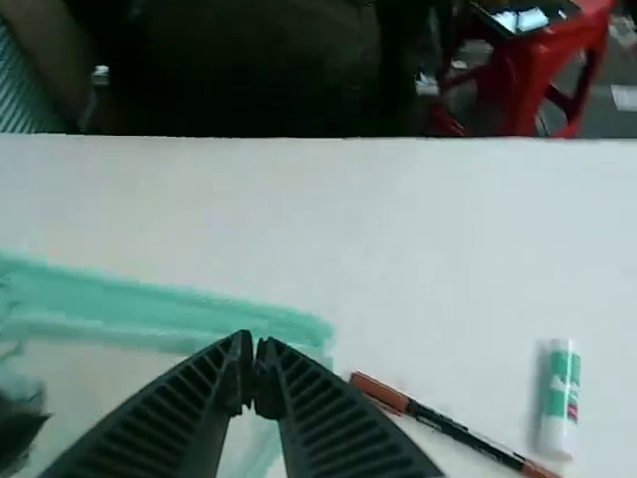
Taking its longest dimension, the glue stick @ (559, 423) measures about 81 millimeters.
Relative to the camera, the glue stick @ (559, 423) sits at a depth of 323 millimeters.
